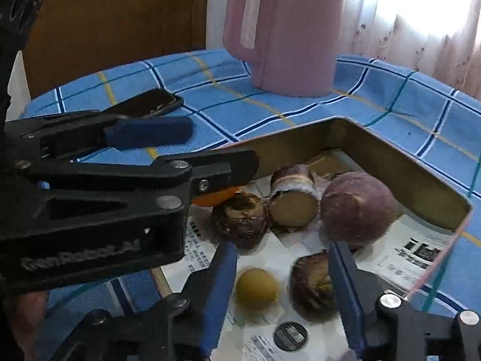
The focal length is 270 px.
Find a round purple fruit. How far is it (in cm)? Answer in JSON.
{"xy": [358, 211], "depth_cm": 15.6}
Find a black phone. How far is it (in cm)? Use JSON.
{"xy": [148, 104], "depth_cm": 32.1}
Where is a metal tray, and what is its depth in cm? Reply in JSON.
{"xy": [434, 187], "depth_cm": 18.9}
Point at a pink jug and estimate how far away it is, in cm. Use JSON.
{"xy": [289, 23], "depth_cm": 34.2}
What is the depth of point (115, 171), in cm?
7.7
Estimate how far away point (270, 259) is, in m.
0.172
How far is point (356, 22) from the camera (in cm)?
91.1
